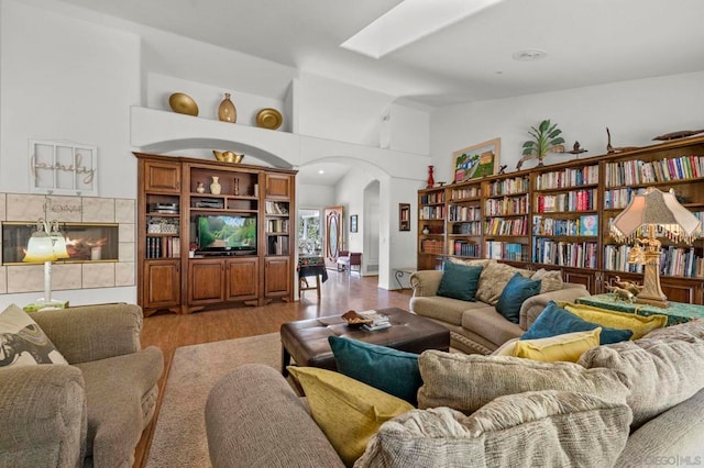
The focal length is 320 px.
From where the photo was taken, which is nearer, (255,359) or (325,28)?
(255,359)

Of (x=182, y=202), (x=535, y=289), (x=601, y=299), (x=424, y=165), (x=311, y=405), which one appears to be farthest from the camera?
(x=424, y=165)

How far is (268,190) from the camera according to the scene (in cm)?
505

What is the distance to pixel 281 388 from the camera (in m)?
1.11

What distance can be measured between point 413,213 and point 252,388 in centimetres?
588

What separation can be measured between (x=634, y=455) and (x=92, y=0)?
5343 mm

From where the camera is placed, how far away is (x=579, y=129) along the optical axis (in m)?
4.32

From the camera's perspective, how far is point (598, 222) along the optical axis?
153 inches

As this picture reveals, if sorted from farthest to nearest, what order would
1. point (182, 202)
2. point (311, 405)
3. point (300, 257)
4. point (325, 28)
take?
point (300, 257), point (182, 202), point (325, 28), point (311, 405)

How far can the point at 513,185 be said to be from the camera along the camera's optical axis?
4883 mm

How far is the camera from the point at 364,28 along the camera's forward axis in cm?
373

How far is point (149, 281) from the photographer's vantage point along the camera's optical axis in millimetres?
4270

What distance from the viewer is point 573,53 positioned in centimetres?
352

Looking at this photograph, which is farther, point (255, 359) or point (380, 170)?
point (380, 170)

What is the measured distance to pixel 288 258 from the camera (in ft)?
17.1

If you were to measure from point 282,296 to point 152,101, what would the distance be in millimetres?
3543

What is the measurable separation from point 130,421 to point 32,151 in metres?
4.02

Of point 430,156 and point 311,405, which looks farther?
point 430,156

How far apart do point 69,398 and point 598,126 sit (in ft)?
18.2

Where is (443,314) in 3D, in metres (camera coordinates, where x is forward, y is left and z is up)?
(3.19, -0.93, -0.82)

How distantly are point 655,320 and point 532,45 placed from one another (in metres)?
3.29

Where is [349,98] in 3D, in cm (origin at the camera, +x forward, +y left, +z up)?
(586, 5, 252)

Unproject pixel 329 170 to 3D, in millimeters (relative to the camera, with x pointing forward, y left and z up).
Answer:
(9375, 669, 1877)
